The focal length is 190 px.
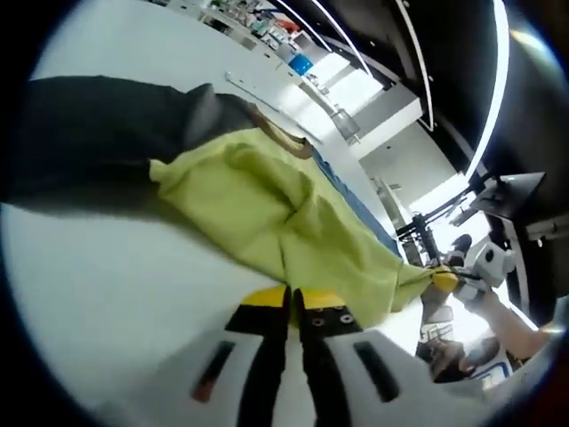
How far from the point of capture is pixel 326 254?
0.488 ft

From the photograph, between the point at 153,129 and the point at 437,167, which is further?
the point at 437,167

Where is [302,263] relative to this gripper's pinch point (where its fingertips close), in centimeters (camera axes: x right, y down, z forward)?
(1.1, -0.8, 1.5)

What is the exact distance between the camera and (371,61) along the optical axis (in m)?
3.79

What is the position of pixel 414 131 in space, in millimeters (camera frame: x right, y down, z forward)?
(3419, -2148, 4050)

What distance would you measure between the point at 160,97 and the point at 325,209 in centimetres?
18.3

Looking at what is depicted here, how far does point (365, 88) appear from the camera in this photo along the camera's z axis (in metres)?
4.54

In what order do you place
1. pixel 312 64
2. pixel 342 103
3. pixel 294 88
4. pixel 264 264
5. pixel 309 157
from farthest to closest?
1. pixel 342 103
2. pixel 312 64
3. pixel 294 88
4. pixel 309 157
5. pixel 264 264

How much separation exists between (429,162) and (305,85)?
3.75 m

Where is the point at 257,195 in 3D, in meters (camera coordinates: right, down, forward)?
(-0.024, -0.009, 0.131)

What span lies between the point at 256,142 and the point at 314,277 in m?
0.15

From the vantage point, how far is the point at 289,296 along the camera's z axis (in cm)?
10.8

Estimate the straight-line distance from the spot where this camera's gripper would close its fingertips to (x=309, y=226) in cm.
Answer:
4.5

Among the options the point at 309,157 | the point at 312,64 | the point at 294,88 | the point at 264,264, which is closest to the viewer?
the point at 264,264

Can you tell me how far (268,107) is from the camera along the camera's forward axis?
12.29 inches

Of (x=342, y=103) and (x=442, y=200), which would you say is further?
(x=342, y=103)

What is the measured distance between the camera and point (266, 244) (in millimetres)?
130

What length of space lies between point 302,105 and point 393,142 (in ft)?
16.29

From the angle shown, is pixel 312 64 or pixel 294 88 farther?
pixel 312 64

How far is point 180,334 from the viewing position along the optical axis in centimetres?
6.3

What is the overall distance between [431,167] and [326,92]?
3.56 metres

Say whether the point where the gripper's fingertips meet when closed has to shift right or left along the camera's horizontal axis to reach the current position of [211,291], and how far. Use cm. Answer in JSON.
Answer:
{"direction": "left", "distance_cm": 4.1}

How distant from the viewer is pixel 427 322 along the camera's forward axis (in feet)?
3.94

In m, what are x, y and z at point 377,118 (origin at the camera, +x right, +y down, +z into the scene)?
(1.973, -2.067, 3.630)

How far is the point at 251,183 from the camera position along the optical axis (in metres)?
0.13

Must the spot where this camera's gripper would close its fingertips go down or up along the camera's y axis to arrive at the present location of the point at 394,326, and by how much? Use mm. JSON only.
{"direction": "down", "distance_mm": 154}

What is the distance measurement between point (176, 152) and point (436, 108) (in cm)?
483.1
